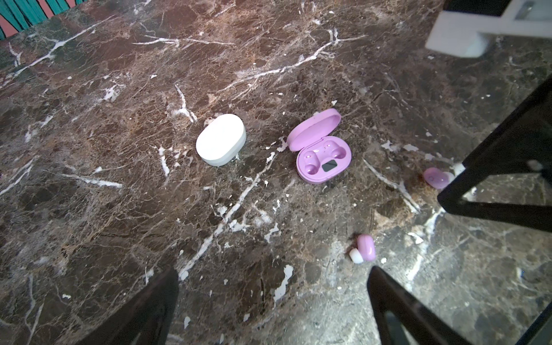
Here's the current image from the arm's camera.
The along-axis distance from the fingertips to the lilac charging case @ [321, 155] works out to 5.0 inches.
Along the gripper's pointing direction, the white case @ [221, 139] lies ahead of the fingertips by 5.6 inches.
The end effector points straight at the lilac charging case @ [321, 155] after shifting 2.2 inches to the right and 0.2 inches up.
